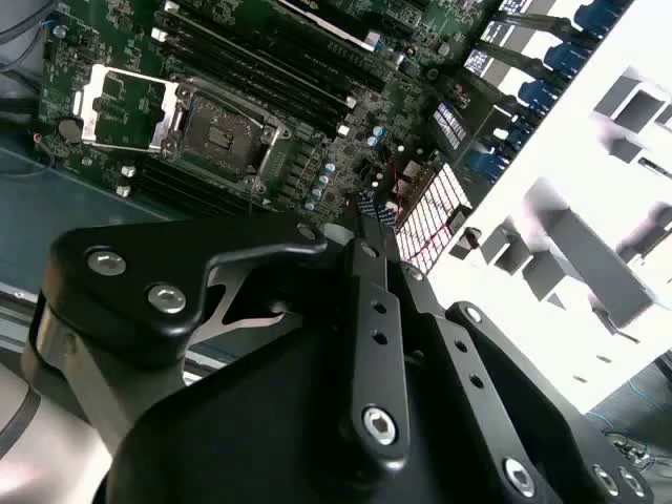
the depth at the surface at (21,82)? Round it. Write numbers in words.
Thirty-four centimetres.
how far behind the surface at (503,458), depth-wise, is the surface at (438,341)? Round it. Write numbers in words.
Three centimetres.
camera to the surface at (302,344) distance pls
Round it. Write numbers in words.
Eight centimetres.
How far back from the lens is the surface at (466,188)? Round it. Write numbers in words.
Twenty-six centimetres.
Distance from the surface at (503,458) to the surface at (466,188)? Round it. Write numbers in words.
Twenty-one centimetres.
Say how much deeper the surface at (437,37) sits than the surface at (455,243). Round it. Write numbers in words.
Eight centimetres.
